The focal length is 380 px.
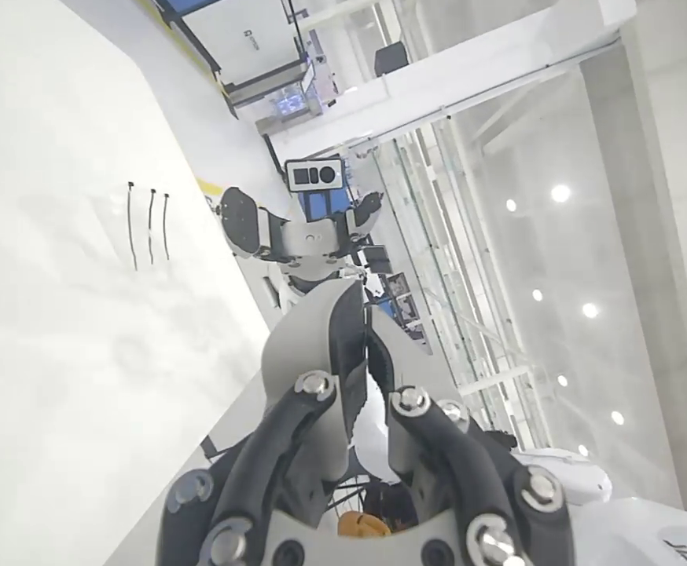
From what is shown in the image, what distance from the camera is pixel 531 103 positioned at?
3.47 meters

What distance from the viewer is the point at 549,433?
16.223 ft

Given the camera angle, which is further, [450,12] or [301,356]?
[450,12]

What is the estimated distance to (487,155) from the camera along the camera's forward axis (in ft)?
14.30

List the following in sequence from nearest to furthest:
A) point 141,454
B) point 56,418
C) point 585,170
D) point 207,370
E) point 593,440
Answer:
point 56,418, point 141,454, point 207,370, point 585,170, point 593,440

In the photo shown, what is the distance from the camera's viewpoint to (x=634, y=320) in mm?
3089

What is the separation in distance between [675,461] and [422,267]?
11.945 feet

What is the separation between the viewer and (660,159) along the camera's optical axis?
7.483 ft

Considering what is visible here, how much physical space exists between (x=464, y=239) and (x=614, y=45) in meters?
2.87

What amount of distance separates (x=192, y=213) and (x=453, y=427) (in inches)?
25.89

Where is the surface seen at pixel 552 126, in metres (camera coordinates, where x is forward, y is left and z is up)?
(3.326, -1.960, 1.466)

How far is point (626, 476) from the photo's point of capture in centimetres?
376.1

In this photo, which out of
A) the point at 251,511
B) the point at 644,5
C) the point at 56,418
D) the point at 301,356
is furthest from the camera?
the point at 644,5

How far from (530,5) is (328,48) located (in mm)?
2384

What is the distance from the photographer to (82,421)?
0.28 meters

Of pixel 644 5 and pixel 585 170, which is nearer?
pixel 644 5

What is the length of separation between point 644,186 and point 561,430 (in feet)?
11.61

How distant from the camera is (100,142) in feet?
1.53

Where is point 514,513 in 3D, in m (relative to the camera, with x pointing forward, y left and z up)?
(0.064, -0.033, -0.044)

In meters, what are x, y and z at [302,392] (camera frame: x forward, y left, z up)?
(0.087, 0.010, -0.027)

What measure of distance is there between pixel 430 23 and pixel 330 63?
4.101ft

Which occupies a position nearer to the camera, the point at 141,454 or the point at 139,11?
the point at 141,454

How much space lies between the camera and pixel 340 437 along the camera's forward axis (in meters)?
0.09
